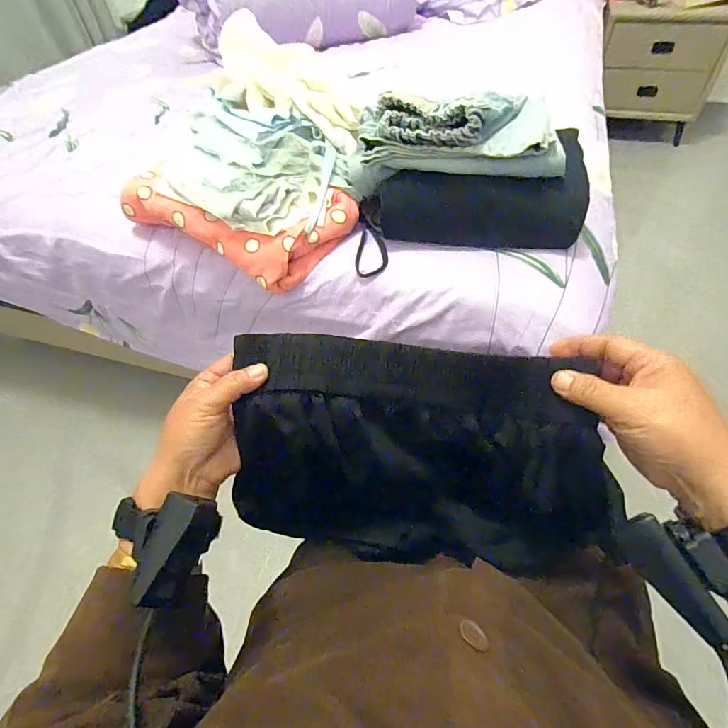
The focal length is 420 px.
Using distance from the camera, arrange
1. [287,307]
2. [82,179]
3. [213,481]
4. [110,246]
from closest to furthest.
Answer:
[213,481]
[287,307]
[110,246]
[82,179]

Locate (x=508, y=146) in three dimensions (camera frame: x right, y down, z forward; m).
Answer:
(0.185, -0.278, 0.539)

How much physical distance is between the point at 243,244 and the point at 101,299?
0.42 metres

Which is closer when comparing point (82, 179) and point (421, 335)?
point (421, 335)

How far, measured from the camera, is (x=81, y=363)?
1.52 m

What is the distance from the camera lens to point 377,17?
1286 mm

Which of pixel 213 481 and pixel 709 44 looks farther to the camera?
pixel 709 44

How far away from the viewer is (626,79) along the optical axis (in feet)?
5.77

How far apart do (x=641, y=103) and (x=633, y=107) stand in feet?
0.10

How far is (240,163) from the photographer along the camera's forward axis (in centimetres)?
59.7

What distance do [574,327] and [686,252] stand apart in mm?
1324

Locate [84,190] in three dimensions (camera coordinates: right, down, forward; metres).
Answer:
(-0.535, -0.333, 0.808)

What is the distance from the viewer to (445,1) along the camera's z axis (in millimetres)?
1429

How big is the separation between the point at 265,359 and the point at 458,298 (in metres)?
0.33

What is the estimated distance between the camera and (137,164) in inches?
33.82

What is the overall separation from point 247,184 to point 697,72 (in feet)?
6.56

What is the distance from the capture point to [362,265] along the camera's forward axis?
61.7 cm

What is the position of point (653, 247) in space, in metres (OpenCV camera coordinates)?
(1.106, -0.446, 1.614)

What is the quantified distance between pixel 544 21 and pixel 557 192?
119.4 cm

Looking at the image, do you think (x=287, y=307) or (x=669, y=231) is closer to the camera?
(x=287, y=307)

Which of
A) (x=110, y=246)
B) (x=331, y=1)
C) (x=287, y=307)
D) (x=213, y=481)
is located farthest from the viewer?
(x=331, y=1)

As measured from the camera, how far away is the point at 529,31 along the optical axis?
4.299 ft

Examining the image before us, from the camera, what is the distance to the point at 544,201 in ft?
1.94
